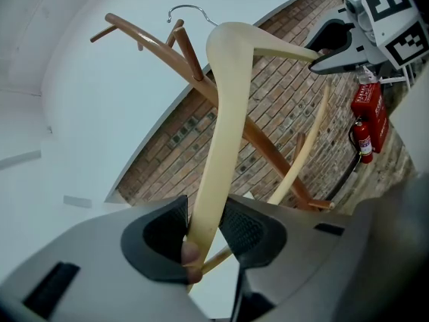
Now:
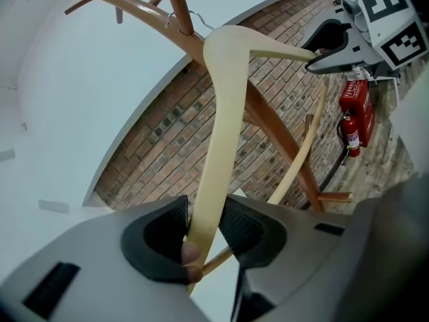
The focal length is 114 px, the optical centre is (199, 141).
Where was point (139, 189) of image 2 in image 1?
[158, 188]
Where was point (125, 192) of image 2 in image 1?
[145, 191]
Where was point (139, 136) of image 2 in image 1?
[159, 142]
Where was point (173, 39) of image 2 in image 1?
[188, 81]
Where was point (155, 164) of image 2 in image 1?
[173, 166]
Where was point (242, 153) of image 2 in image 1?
[251, 159]
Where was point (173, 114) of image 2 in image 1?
[190, 124]
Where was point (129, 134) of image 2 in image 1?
[150, 140]
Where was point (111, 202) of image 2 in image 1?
[131, 199]
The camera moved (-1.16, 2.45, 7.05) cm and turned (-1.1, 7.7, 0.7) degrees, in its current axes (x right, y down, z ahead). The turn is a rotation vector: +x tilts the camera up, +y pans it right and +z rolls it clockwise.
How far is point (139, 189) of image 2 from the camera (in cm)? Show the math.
Match in image 1: (158, 188)
Lens distortion: too large to triangulate
Estimated depth ≈ 63.0 cm
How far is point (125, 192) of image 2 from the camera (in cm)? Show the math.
Match in image 1: (145, 191)
Lens distortion: too large to triangulate
Estimated depth ≈ 63.6 cm
